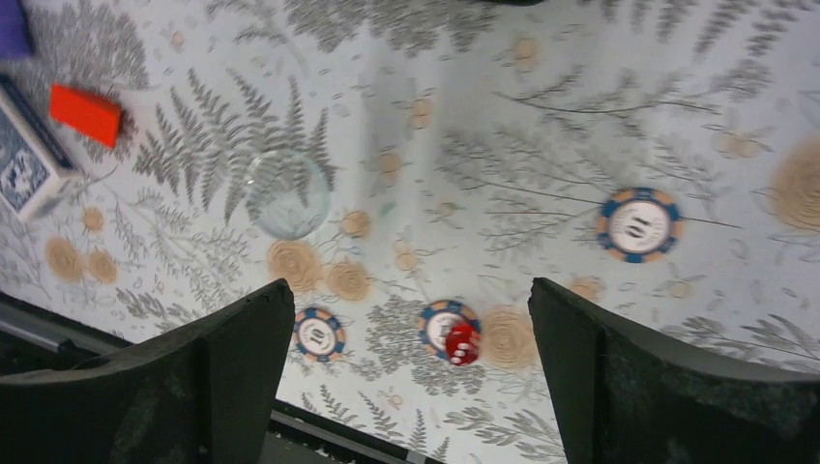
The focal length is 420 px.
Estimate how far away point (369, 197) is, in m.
0.254
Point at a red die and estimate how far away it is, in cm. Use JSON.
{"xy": [462, 338], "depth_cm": 24.5}
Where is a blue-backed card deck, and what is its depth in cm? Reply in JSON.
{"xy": [38, 169], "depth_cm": 29.6}
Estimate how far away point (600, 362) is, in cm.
9.4
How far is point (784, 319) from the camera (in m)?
0.211
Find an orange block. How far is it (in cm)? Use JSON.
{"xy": [80, 108], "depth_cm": 27.4}
